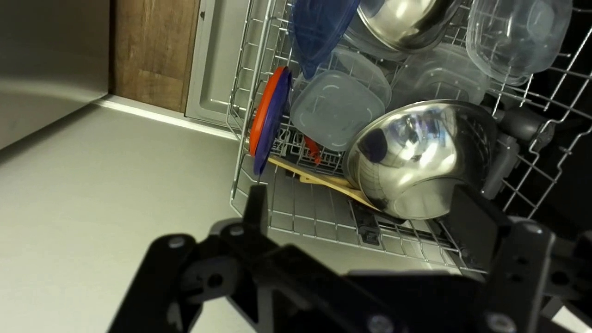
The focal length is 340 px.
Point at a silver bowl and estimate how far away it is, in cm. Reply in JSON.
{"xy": [421, 157], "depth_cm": 60.7}
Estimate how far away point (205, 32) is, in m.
0.951
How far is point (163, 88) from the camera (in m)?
1.180
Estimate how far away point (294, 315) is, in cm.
8.6
